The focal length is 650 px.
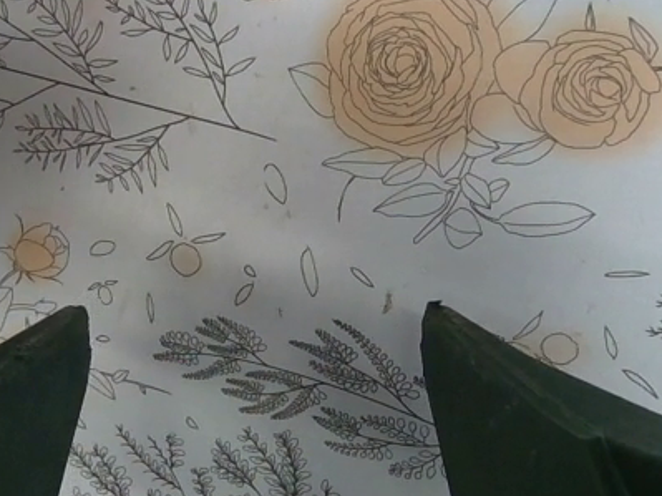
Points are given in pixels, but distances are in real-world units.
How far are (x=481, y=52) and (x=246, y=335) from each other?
93 millimetres

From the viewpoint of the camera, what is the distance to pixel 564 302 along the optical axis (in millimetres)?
162

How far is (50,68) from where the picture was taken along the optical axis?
17.3 centimetres

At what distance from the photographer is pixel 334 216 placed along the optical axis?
0.167 m

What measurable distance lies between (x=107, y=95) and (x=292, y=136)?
0.053 metres

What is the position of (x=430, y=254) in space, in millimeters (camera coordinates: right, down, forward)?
(24, 2, 165)

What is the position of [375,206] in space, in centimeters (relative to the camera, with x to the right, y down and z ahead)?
(1.1, -1.0, 16.5)

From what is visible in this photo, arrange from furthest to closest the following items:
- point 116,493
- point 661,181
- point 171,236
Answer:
point 116,493 > point 171,236 > point 661,181

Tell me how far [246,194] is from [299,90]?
0.099ft

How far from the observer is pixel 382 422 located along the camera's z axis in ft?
0.578

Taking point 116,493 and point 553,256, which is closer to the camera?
point 553,256

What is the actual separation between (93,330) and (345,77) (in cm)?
10.2

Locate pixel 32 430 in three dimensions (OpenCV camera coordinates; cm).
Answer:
(-5.1, 3.2, 10.8)

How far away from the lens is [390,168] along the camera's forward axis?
16.2cm

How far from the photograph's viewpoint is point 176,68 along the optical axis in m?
0.166

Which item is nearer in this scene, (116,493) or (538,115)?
(538,115)

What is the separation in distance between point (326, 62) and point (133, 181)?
61 mm

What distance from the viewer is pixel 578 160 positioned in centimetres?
15.5

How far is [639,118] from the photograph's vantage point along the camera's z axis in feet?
0.494

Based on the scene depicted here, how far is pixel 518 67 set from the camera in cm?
15.3

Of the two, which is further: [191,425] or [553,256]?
[191,425]

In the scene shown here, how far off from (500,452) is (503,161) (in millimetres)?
75

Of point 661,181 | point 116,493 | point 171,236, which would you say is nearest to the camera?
point 661,181
